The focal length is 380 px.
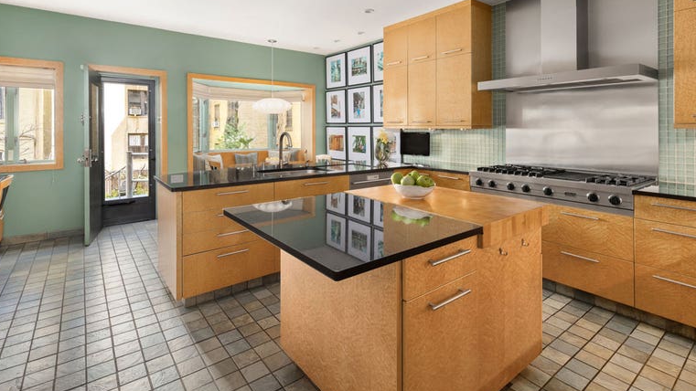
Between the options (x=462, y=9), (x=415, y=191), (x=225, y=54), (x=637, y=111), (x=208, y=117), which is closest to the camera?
(x=415, y=191)

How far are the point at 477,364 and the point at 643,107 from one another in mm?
2604

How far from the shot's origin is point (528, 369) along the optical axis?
2.10 meters

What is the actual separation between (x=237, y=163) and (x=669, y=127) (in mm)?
6852

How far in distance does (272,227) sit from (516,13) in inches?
141

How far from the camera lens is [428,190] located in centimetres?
217

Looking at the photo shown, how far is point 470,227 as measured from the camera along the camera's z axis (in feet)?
5.20

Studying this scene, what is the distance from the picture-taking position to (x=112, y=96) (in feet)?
19.4

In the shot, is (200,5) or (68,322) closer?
(68,322)

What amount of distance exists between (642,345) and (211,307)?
9.29 feet

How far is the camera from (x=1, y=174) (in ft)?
13.0

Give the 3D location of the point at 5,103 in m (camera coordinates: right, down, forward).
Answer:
(-3.88, -1.04, 4.23)

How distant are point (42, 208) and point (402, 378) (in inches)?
194

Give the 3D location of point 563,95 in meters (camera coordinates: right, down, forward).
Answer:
(1.95, -0.91, 3.50)

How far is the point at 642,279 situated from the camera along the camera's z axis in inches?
104

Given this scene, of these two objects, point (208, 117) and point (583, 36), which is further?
point (208, 117)

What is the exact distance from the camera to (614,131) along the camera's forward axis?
10.5ft

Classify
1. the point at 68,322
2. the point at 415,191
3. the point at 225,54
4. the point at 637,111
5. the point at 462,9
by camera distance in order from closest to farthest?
the point at 415,191
the point at 68,322
the point at 637,111
the point at 462,9
the point at 225,54

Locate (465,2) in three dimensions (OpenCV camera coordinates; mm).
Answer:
(1175, -1933, 3814)

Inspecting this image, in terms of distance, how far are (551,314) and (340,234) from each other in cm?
208

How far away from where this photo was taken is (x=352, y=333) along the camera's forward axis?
5.13ft

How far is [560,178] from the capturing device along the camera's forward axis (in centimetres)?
308
